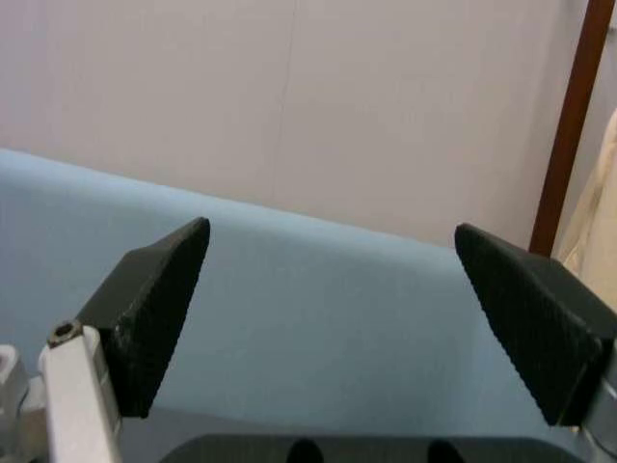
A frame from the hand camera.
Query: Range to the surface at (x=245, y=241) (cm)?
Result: Approximately 41.0 cm.
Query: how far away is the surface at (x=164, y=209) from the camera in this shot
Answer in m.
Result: Approximately 0.384 m.
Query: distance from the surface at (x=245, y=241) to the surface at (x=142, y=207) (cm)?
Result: Approximately 12.9 cm.
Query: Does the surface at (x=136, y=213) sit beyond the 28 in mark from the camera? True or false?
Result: False.
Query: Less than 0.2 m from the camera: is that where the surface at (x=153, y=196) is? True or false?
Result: False.
